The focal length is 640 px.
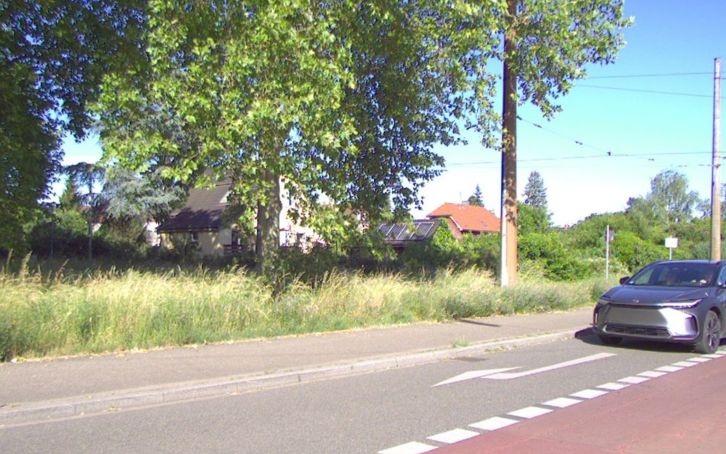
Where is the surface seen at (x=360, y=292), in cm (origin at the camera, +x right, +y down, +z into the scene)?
(-8, 145, 1484)

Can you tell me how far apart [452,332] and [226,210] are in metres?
11.2

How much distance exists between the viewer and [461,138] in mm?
15888

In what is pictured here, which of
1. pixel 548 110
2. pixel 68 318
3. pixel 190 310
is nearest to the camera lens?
pixel 68 318

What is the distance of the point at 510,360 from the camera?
1024 cm

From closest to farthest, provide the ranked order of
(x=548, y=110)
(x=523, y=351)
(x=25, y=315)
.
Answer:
(x=25, y=315), (x=523, y=351), (x=548, y=110)

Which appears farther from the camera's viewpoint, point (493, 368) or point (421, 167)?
point (421, 167)

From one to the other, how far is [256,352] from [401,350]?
2344mm

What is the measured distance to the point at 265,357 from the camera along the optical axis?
8.98m

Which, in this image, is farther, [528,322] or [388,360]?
[528,322]

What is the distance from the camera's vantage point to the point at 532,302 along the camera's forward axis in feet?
58.3

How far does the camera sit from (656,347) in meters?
12.1

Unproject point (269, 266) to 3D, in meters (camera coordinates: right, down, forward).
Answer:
(-2.30, 0.93, 15.72)

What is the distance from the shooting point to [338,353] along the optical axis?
9.66 m

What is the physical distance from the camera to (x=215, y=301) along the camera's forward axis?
11378mm

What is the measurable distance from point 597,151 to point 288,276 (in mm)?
14930

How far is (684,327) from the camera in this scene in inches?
461

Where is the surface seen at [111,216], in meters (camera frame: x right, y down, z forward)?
(-20.50, -0.88, 50.41)

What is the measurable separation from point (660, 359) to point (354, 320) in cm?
515

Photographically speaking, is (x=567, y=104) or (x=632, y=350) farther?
(x=567, y=104)

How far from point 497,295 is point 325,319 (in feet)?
18.1

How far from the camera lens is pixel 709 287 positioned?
1222 cm

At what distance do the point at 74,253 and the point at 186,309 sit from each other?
3931 cm
